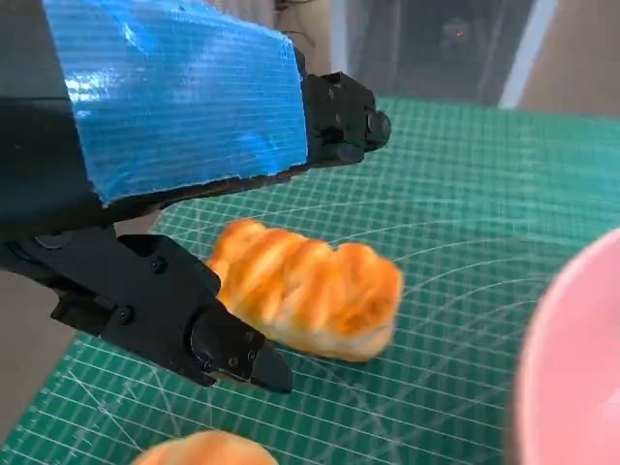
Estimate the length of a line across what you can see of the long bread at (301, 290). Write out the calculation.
Actual size: about 5.9 cm
Opposite edges: (289, 347), (312, 239)
Size in the image = sqrt((312 - 289)^2 + (347 - 239)^2) = 110 px
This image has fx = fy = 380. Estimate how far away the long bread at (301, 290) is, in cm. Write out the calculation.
Distance = focal length * actual size / size in the image = 380 * 5.9 / 110 = 20.4 cm
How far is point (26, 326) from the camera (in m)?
0.237
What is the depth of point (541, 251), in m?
0.238
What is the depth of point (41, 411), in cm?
20.4
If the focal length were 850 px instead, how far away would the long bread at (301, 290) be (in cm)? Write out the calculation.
Distance = focal length * actual size / size in the image = 850 * 5.9 / 110 = 45.6 cm
